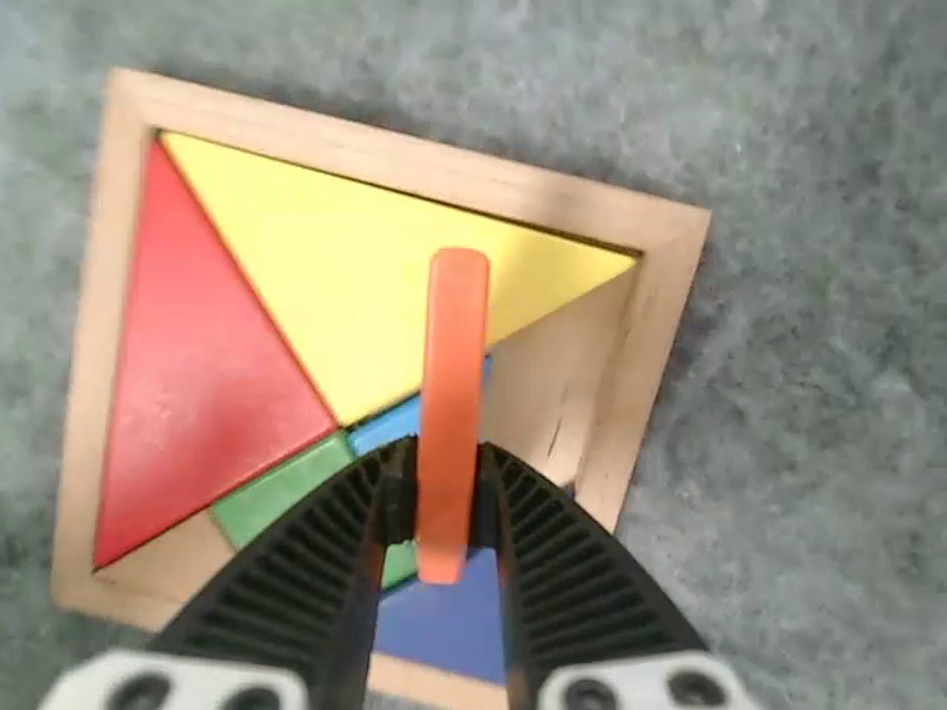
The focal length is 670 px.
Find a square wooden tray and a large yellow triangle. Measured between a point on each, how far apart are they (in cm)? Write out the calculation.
Square wooden tray: at (651, 355), depth ≈ 13.7 cm
Large yellow triangle: at (370, 237), depth ≈ 13.7 cm
Offset across the image ≈ 6.3 cm
Depth offset = 13.7 − 13.7 = 0.0 cm
Straight-line distance = √(offset across the image² + depth offset²) = √(6.3² + 0.0²) = 6.3 cm
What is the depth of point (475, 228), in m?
0.135
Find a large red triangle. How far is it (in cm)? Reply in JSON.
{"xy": [193, 385], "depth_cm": 14.9}
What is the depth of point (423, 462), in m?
0.116
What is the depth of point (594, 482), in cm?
14.4
